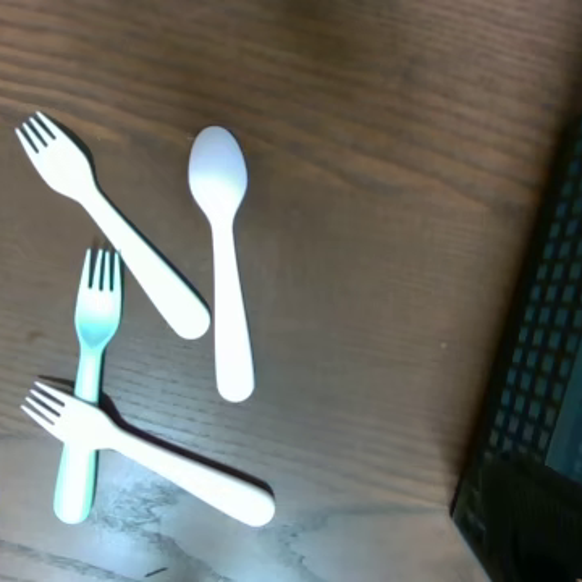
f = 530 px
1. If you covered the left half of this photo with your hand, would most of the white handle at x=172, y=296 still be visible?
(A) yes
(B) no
B
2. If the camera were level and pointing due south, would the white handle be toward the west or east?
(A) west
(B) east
B
